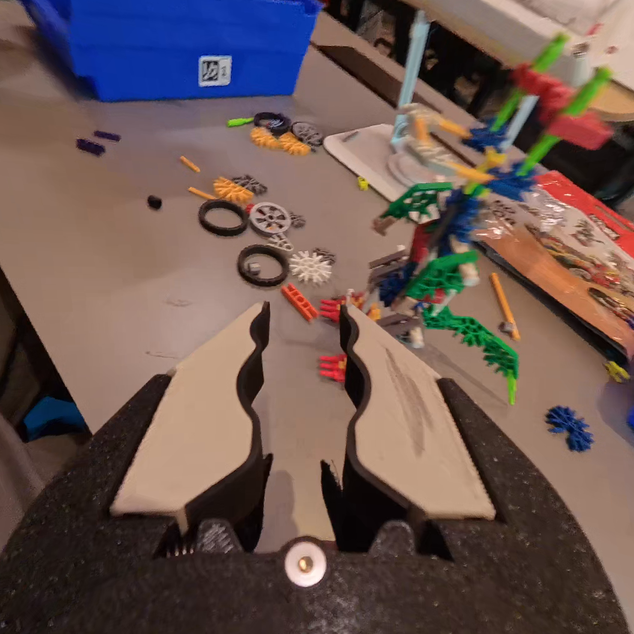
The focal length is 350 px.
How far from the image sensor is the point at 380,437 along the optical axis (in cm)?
7.5

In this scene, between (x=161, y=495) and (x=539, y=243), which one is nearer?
(x=161, y=495)

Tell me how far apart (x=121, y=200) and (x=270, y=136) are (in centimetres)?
20.5

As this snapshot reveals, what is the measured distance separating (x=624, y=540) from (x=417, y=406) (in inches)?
11.09

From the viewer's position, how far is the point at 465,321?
0.265 m

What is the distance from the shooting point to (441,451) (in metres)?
0.072

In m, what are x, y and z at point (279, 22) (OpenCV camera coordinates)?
(-0.046, -0.344, 0.436)

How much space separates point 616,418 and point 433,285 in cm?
26.5

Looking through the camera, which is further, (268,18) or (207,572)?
(268,18)

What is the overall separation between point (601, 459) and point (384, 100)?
2.019ft

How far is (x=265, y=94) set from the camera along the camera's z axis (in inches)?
19.78

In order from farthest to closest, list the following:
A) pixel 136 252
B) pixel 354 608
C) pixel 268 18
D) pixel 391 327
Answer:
pixel 268 18 → pixel 136 252 → pixel 391 327 → pixel 354 608

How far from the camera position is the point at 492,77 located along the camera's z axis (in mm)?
1854

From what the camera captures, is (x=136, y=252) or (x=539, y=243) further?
(x=539, y=243)

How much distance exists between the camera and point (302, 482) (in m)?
0.203

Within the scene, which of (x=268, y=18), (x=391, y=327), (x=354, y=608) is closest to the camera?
(x=354, y=608)

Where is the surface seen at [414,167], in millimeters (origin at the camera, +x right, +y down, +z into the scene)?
(127, -192, 473)

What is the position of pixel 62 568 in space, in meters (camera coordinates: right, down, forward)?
(-0.040, 0.040, 0.050)

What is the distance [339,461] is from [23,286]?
0.244 metres

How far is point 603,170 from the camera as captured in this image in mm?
1220

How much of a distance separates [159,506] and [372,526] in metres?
0.044

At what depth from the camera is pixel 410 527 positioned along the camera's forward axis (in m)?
0.061

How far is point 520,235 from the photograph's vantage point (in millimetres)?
429
